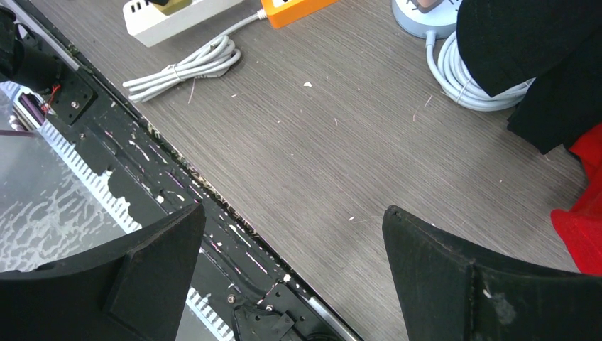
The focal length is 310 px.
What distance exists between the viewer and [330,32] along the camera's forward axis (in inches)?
16.17

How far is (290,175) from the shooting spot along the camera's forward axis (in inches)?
15.78

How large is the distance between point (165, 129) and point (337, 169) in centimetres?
26.2

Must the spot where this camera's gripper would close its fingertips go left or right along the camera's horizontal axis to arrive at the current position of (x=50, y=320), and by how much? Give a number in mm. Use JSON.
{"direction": "left", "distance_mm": 45}

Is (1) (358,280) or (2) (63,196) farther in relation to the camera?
(2) (63,196)

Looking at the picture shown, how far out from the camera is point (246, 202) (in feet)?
1.348

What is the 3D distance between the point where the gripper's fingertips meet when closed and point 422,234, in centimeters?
6.4

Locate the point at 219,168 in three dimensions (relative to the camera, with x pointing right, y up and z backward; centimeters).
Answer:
(-10.9, 0.9, -42.6)

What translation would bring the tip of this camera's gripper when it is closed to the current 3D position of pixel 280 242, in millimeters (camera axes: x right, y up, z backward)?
(-18, -69, -244)

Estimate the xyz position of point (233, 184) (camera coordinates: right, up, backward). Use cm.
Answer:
(-8.7, -1.4, -41.8)

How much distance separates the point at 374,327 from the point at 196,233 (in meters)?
0.297

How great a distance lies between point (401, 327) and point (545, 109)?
0.263m

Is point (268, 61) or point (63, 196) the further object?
point (63, 196)

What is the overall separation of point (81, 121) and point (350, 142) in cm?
42.9

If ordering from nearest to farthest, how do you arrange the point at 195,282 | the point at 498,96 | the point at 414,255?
the point at 414,255
the point at 498,96
the point at 195,282

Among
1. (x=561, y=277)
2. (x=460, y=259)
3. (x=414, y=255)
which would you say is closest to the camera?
(x=561, y=277)

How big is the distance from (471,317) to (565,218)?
0.574 feet

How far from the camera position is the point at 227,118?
1.418 ft

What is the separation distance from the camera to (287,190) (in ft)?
1.311

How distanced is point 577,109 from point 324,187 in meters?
0.246

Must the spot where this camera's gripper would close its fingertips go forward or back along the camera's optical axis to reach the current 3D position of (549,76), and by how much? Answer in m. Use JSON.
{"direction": "forward", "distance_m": 0.064}

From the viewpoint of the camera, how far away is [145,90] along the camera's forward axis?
0.433 m

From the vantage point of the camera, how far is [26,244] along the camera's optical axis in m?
0.487

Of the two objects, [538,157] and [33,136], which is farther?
[33,136]

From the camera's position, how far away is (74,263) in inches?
3.07

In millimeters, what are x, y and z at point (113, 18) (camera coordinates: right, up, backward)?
(-305, 259, -505)

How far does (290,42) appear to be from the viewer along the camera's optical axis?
423 mm
